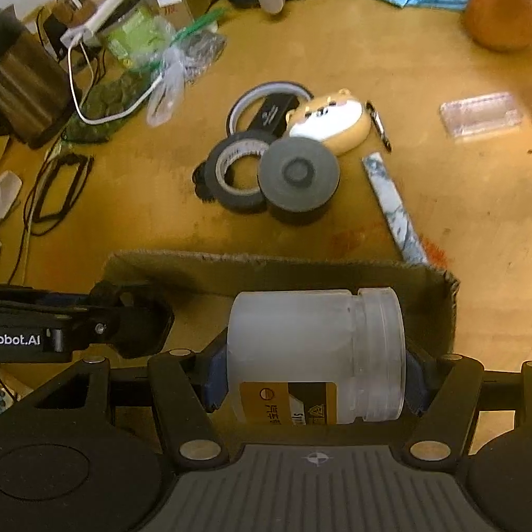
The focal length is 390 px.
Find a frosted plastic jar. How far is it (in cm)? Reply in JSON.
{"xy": [320, 356], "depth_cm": 11.4}
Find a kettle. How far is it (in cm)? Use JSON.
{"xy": [0, 66], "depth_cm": 44.1}
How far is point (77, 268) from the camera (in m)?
0.383
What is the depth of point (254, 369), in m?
0.114
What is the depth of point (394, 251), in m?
0.276
